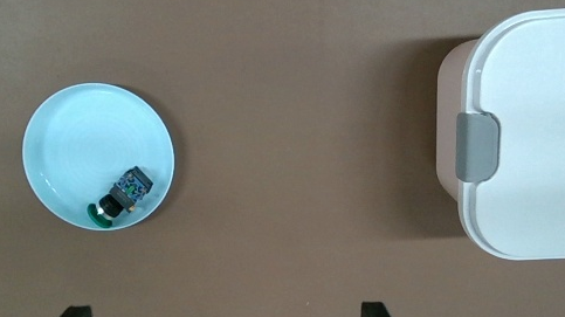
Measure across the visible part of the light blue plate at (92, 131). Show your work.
Physical size ≈ 18.4 cm
Opposite edges: (22, 156), (173, 156)
Size in the image = 173 - 22 = 151 px
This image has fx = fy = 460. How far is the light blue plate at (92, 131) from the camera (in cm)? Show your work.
Depth = focal length × physical size / size in the image = 460 × 18.4 / 151 = 56.1 cm
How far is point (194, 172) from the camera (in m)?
0.574
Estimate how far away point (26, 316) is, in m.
0.612
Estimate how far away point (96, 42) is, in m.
0.542
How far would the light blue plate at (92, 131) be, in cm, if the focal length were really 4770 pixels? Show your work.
Depth = focal length × physical size / size in the image = 4770 × 18.4 / 151 = 581.2 cm
